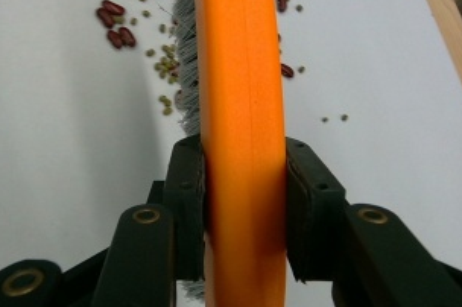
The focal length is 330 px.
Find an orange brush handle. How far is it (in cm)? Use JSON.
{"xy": [239, 76], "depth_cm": 8.2}
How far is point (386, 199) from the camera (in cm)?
26.4
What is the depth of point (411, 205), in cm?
27.2
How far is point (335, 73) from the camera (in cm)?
27.8
